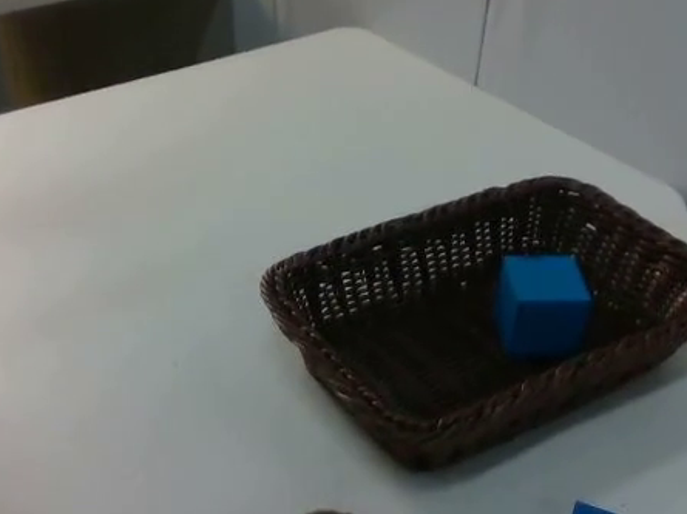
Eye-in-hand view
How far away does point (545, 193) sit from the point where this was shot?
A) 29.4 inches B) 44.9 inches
A
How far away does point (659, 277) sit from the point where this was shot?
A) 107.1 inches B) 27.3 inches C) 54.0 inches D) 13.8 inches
B
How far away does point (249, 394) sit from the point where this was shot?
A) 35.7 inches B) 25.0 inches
B
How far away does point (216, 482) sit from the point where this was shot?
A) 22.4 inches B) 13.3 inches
A
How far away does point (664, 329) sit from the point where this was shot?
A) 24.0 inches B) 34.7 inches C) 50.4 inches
A
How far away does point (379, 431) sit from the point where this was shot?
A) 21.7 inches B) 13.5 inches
A
